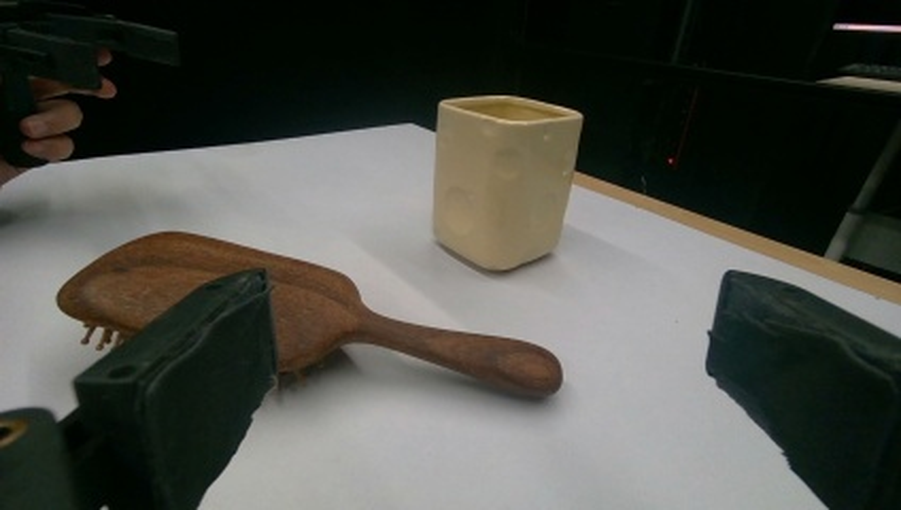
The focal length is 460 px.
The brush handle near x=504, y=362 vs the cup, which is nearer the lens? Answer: the brush handle
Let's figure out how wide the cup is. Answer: around 9.8 centimeters
